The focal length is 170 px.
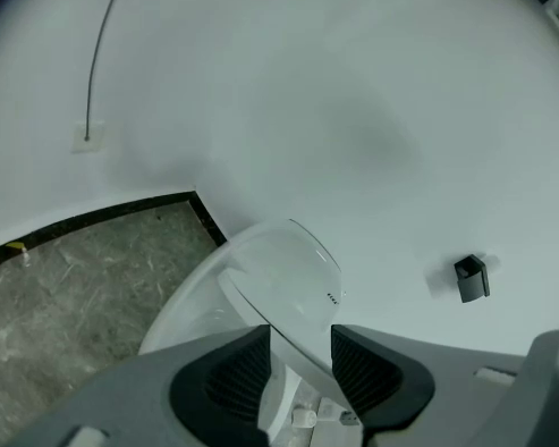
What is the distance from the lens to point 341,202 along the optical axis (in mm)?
685

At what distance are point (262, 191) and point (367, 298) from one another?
73.7 centimetres

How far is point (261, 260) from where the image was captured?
476 mm

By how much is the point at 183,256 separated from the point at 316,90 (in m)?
0.984

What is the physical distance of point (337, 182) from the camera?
0.676 metres

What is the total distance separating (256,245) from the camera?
1.485 ft

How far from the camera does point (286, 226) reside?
1.523 ft

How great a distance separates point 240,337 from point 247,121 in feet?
2.946

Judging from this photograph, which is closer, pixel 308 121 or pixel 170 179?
pixel 308 121

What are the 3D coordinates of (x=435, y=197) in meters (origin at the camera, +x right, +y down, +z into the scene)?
(0.613, -0.120, 0.517)

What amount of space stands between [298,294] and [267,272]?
0.408 ft

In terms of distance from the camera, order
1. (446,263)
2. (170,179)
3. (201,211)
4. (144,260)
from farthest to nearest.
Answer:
1. (201,211)
2. (170,179)
3. (144,260)
4. (446,263)

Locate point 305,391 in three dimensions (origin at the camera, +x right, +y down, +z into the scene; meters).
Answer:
(0.128, 1.047, 0.767)

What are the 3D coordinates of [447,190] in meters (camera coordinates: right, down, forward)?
(0.654, -0.155, 0.491)

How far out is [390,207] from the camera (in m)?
0.605

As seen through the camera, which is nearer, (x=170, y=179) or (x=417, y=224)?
(x=417, y=224)

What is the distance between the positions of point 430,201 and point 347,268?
46.3cm

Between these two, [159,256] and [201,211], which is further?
[201,211]

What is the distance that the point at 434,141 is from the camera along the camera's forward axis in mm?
477

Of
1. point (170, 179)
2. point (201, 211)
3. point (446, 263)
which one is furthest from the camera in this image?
point (201, 211)

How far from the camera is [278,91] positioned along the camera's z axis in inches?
26.98

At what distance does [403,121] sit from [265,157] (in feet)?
1.949

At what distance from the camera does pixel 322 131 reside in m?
0.655
